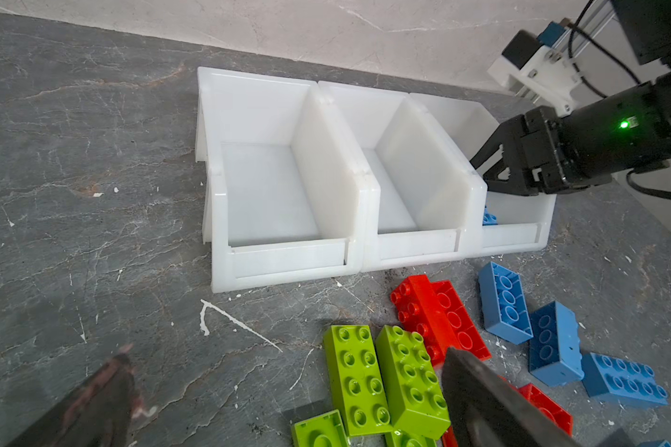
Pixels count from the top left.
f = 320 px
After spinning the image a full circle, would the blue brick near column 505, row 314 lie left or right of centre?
right
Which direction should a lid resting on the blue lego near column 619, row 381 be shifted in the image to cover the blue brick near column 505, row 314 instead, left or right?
left
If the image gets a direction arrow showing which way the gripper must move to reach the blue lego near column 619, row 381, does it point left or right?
right
